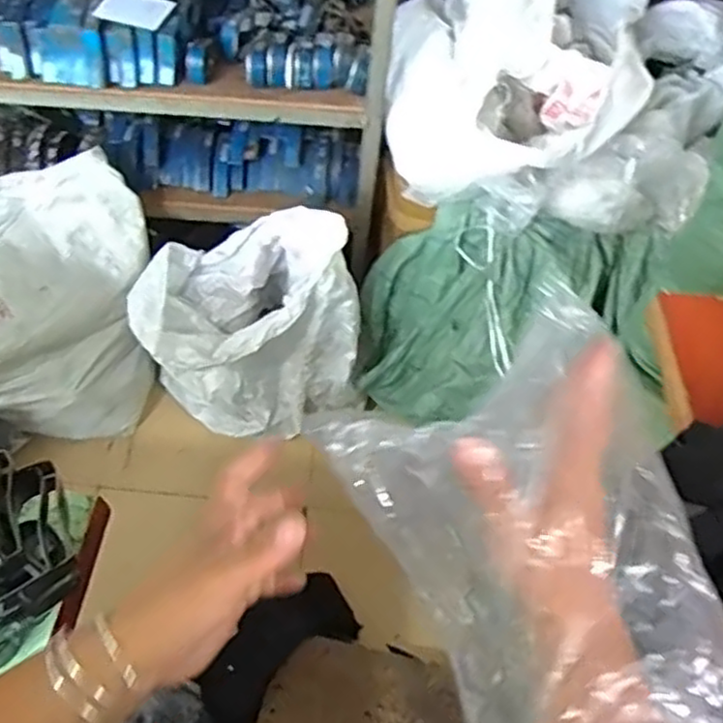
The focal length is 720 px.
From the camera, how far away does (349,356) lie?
5.176 ft

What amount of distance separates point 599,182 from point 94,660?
1237 millimetres

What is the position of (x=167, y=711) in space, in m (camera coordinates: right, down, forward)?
(-0.339, 0.611, 1.256)

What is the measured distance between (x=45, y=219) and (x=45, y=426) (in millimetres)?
464

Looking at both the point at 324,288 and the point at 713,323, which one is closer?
the point at 713,323

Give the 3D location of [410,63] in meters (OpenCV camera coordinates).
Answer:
(0.096, -0.586, 1.414)

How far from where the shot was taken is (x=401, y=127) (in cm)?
146.8

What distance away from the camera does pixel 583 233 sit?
4.822 ft

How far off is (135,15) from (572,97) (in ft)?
2.864

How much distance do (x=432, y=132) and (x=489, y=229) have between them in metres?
0.224

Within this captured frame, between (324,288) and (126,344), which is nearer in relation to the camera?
(324,288)

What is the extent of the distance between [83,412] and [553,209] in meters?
1.108

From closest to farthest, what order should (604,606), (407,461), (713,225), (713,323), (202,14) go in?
(604,606)
(407,461)
(713,323)
(713,225)
(202,14)

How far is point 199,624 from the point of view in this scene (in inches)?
14.95

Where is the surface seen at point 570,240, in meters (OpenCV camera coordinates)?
(0.399, -0.233, 1.411)

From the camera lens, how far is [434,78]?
1.394m

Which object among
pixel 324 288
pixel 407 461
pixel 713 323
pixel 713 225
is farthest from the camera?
pixel 324 288

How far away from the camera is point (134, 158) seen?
161.3cm

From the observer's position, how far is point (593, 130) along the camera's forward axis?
1.311m

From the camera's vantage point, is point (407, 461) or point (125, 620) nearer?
point (125, 620)

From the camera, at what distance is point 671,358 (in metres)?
0.720

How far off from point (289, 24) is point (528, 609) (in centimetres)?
148.7

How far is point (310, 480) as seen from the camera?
1.685 m
